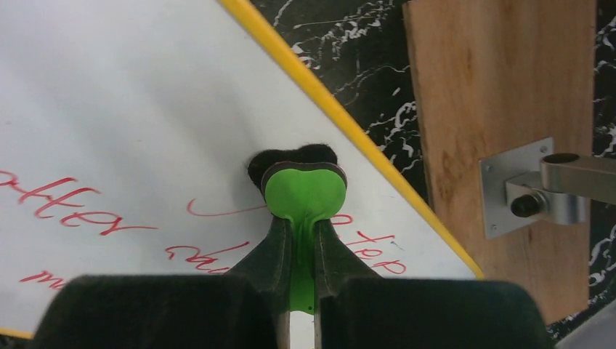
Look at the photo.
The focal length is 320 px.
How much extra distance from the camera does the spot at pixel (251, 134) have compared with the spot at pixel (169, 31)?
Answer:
29 mm
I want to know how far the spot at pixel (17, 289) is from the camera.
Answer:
179 mm
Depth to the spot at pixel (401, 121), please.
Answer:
325 mm
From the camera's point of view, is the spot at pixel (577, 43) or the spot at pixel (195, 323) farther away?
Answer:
the spot at pixel (577, 43)
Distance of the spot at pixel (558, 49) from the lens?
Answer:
337 mm
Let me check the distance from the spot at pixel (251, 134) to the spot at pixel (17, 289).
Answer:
175 mm
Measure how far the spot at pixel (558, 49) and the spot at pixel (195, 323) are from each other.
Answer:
444 mm
